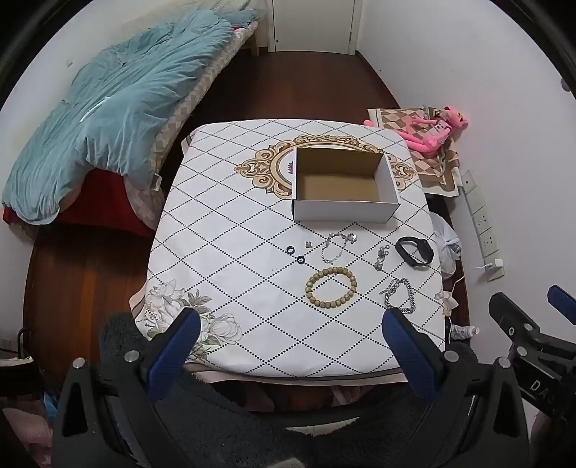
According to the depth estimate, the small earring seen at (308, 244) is 38 centimeters from the camera.
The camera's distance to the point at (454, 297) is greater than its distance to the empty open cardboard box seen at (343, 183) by 30 centimeters.
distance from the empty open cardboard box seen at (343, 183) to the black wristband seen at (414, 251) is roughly 19 centimeters
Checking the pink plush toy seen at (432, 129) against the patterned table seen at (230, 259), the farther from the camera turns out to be the pink plush toy.
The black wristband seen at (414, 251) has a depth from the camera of 38 centimeters.
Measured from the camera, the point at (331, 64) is 156 centimeters away.
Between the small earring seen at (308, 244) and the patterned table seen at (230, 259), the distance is 14 centimeters.
